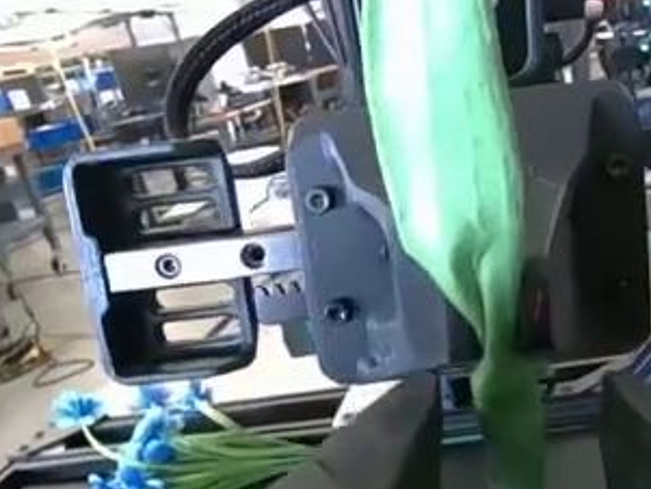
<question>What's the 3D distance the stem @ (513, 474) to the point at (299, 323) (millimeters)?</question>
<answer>Roughly 75 millimeters in a straight line.</answer>
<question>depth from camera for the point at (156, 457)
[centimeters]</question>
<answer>Close to 52.7 centimeters.</answer>
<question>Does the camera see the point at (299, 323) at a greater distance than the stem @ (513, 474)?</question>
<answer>yes</answer>
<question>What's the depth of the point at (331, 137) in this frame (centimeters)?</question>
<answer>The depth is 14.3 centimeters.</answer>
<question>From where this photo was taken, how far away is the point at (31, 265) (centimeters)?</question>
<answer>569.5 centimeters from the camera.</answer>
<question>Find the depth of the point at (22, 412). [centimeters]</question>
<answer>351.4 centimeters.</answer>
